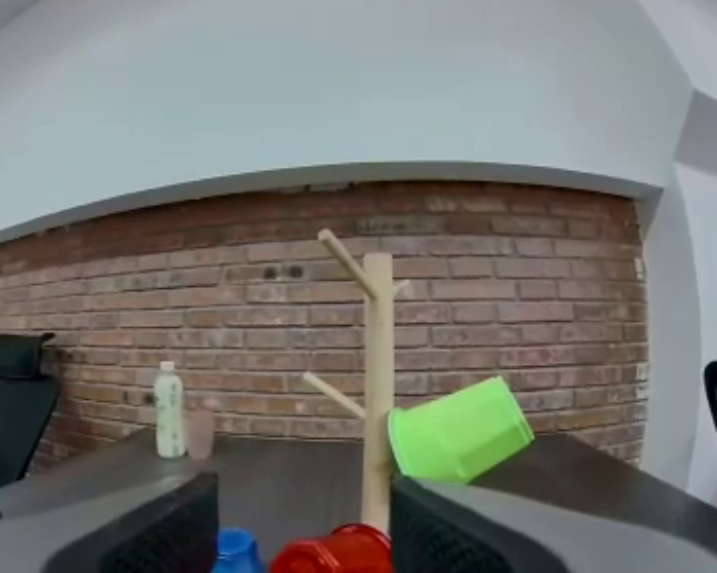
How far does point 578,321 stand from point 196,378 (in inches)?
42.65

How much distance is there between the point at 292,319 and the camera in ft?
2.591

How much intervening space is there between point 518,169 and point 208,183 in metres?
0.783

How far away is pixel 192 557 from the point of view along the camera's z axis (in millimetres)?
58

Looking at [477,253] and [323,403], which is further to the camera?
[477,253]

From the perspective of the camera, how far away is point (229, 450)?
62.4 cm

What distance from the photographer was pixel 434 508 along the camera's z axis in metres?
0.073

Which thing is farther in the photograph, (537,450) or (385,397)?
(537,450)

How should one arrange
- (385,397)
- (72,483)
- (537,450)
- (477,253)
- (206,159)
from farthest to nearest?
1. (477,253)
2. (206,159)
3. (537,450)
4. (72,483)
5. (385,397)

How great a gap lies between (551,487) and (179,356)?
93.2 centimetres

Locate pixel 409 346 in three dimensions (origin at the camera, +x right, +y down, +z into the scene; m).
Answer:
(0.133, 0.149, 0.786)

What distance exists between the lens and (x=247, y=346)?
2.544 ft

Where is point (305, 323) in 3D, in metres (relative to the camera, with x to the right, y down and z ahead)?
(-0.137, 0.095, 0.789)

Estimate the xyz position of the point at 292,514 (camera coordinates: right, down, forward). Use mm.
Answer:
(-88, 348, 389)

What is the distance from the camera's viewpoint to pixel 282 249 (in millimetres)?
820

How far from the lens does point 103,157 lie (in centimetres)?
71.3

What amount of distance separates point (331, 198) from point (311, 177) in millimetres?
98

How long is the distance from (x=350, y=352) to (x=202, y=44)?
3.408ft

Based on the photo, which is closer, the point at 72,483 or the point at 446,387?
the point at 72,483

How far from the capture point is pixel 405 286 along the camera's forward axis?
2.636 ft

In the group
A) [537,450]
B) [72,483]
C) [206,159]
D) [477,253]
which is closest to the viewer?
[72,483]

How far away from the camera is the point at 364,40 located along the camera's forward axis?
773mm

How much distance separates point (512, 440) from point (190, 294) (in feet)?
2.794
